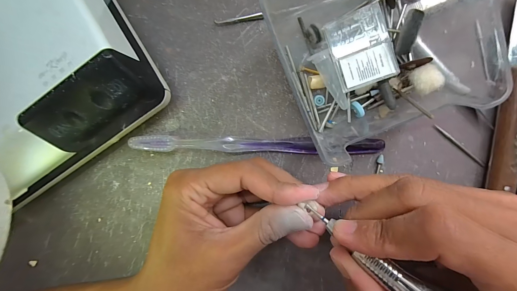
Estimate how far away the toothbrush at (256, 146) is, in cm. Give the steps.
Edges: (128, 141), (385, 146)
Physical size parallel to the image plane ≈ 19.4 cm
Size in the image = √((385 − 128)² + (146 − 141)²) = 257 px
Focal length ≈ 250 px
Depth = focal length × physical size ÷ size in the image = 250 × 19.4 ÷ 257 = 18.9 cm
